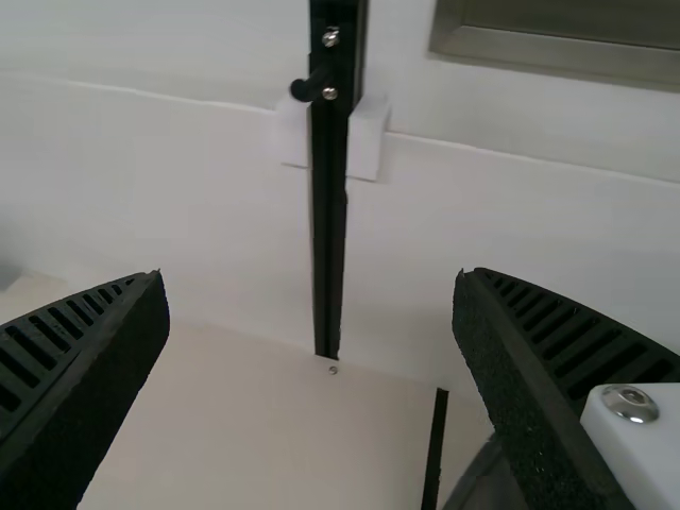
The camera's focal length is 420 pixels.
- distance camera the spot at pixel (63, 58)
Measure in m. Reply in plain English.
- About 0.59 metres from the camera.
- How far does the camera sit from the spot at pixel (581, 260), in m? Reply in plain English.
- About 0.41 metres.
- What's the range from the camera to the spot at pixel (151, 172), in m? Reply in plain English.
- About 0.50 metres from the camera.
